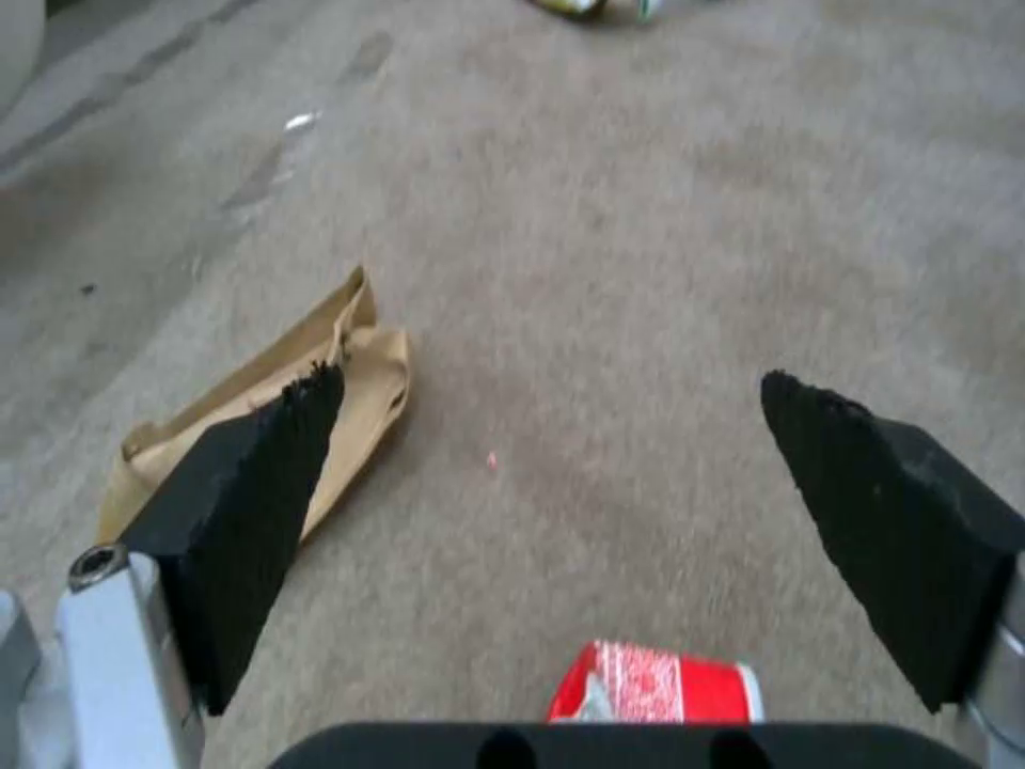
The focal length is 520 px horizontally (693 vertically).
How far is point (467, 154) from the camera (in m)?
0.486
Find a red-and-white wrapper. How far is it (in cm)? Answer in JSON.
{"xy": [617, 681], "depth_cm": 21.6}
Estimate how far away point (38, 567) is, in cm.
30.4
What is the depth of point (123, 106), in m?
0.622
